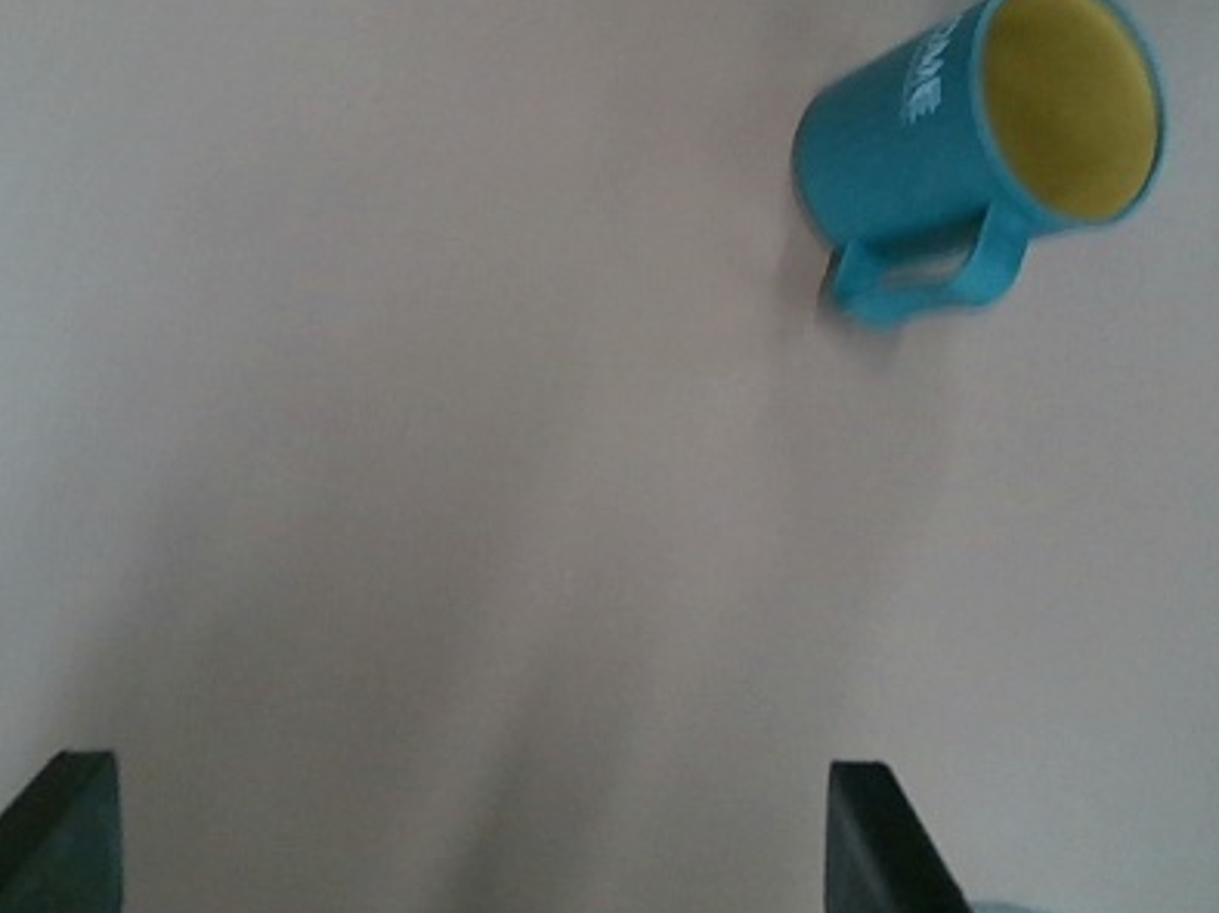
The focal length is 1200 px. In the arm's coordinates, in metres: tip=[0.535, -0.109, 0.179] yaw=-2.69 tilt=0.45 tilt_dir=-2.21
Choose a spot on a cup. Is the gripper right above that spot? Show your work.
Cup: at (911, 218)
Spot straight below the gripper: (258, 628)
Offset right in the picture ≈ 0.195 m
Offset up in the picture ≈ 0.119 m
Picture right, in the arm's axes = (cos(yaw), sin(yaw)) = (cos(-2.69), sin(-2.69)) = (-0.900, -0.436)
Picture up, in the arm's axes = (-sin(yaw), cos(yaw)) = (0.436, -0.900)
Move = offset right × picture right + offset up × picture up = 0.195 × (-0.900, -0.436) + 0.119 × (0.436, -0.900) = (-0.124, -0.192) m
Target = tip + move = (0.535, -0.109) + (-0.124, -0.192) = (0.411, -0.301) m
Length of the move = √((-0.124)² + (-0.192)²) = 0.229 m
Lined up (within 0.02 m)? 0.229 ≥ 0.02, so no
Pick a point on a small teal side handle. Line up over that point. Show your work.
Small teal side handle: at (864, 295)
Spot straight below the gripper: (258, 628)
Offset right in the picture ≈ 0.196 m
Offset up in the picture ≈ 0.097 m
Picture right, in the arm's axes = (cos(yaw), sin(yaw)) = (cos(-2.69), sin(-2.69)) = (-0.900, -0.436)
Picture up, in the arm's axes = (-sin(yaw), cos(yaw)) = (0.436, -0.900)
Move = offset right × picture right + offset up × picture up = 0.196 × (-0.900, -0.436) + 0.097 × (0.436, -0.900) = (-0.134, -0.173) m
Target = tip + move = (0.535, -0.109) + (-0.134, -0.173) = (0.401, -0.282) m
Length of the move = √((-0.134)² + (-0.173)²) = 0.219 m
Lined up before moving (within 0.02 m)? 0.219 ≥ 0.02, so no
